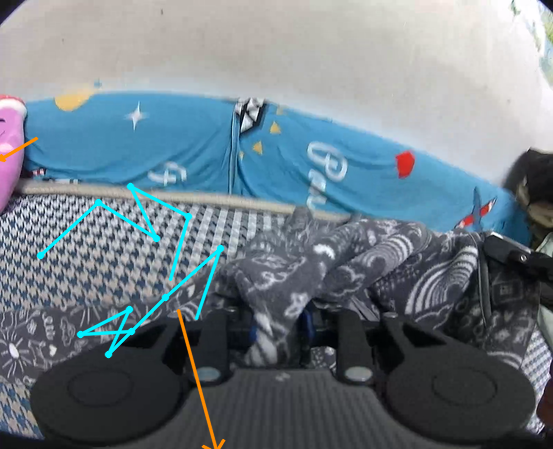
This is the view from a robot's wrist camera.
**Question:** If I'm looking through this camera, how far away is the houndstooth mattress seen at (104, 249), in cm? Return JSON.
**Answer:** {"value_cm": 29.7}

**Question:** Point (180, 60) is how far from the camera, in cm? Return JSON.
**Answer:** {"value_cm": 38.3}

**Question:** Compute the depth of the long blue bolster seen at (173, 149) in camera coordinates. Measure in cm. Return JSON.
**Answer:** {"value_cm": 39.7}

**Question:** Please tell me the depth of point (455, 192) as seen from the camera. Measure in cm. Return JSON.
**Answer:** {"value_cm": 51.7}

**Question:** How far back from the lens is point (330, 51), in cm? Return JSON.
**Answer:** {"value_cm": 40.3}

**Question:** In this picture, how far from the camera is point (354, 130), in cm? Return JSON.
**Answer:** {"value_cm": 45.4}

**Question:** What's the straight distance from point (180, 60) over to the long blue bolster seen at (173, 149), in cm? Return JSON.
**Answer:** {"value_cm": 19.1}

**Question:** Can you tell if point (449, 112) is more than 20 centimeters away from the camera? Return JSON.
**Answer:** {"value": true}

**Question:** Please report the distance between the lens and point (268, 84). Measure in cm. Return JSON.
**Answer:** {"value_cm": 43.8}

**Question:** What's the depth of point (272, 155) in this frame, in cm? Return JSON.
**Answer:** {"value_cm": 43.0}

